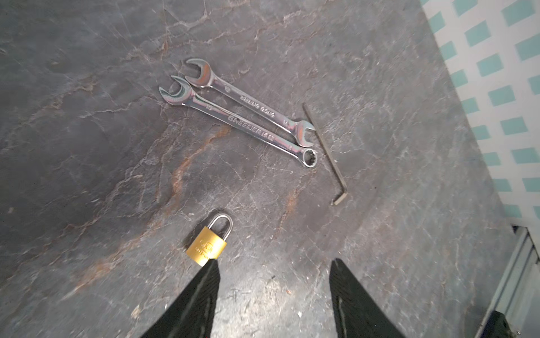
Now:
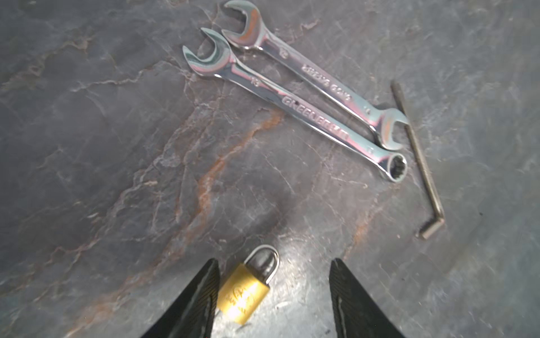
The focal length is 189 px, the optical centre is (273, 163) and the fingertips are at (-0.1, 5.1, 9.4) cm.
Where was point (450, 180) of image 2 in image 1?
[351, 166]
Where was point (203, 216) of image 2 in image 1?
[176, 197]
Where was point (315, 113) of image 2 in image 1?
[250, 125]
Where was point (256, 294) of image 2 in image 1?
[218, 246]
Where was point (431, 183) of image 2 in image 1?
[336, 168]
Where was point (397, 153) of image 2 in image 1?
[309, 148]
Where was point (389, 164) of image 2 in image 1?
[304, 156]
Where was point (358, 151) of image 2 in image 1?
[283, 149]
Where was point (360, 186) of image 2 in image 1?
[288, 172]
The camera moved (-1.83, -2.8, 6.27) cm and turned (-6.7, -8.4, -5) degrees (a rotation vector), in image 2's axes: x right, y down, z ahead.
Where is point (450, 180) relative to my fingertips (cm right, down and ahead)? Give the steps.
In image 1: (351, 166)
Lens distortion: small
With the camera's turn undone = (351, 166) rotated by (6.7, 8.4, 5) degrees = (386, 152)
Shift in x = 386 − 450 = -64 px
Pixels from centre = 386 − 273 = 113 px
Depth = (focal length × move right − pixels from centre × move ahead) / shift = (189 × (-1.83) − 113 × 6.27) / (-64) = (-345.87 − 708.51) / (-64) = -1054.38 / (-64) = 16.5 cm
Right of the camera = (x − centre x) × depth / focal length = (450 − 273) × 16.5 / 189 = 15.5 cm
Down from the camera = (y − centre y) × depth / focal length = (180 − 163) × 16.5 / 189 = 1.5 cm
From the fingertips = (right, down, depth) − fingertips = (15.5, 1.5, 16.5) − (-0.1, 5.1, 9.4) = (15.6, -3.6, 7.1) cm
Between the fingers? no
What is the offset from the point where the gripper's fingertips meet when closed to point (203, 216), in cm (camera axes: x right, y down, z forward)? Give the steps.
In image 1: (176, 197)
Lens distortion: small
With the camera's turn undone = (176, 197) rotated by (6.7, 8.4, 5) degrees = (208, 166)
Shift in y = 166 − 216 = -50 px
Pixels from centre = 166 − 163 = 3 px
Depth = (focal length × move down − pixels from centre × move ahead) / shift = (189 × (-2.8) − 3 × 6.27) / (-50) = (-529.2 − 18.81) / (-50) = -548.01 / (-50) = 11.0 cm
Right of the camera ≈ -4.1 cm
Down from the camera ≈ 2.9 cm
From the fingertips = (right, down, depth) − fingertips = (-4.1, 2.9, 11.0) − (-0.1, 5.1, 9.4) = (-4.0, -2.2, 1.6) cm
Between the fingers? no
